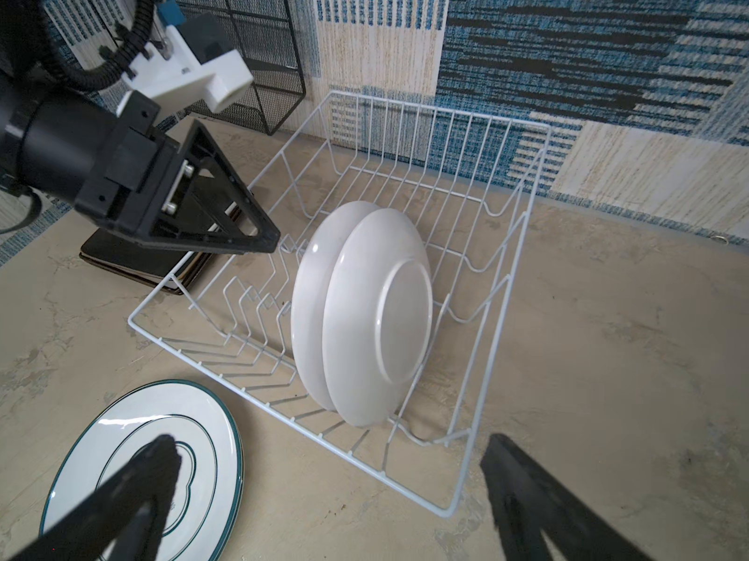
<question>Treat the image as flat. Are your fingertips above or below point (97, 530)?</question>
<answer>above</answer>
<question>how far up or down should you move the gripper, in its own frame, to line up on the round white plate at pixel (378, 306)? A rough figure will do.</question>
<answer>down by 2 inches</answer>
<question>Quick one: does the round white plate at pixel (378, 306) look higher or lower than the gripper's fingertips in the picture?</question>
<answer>higher</answer>
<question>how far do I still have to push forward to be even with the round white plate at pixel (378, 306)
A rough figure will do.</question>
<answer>6 inches</answer>
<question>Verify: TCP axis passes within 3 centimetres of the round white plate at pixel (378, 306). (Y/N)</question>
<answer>N</answer>
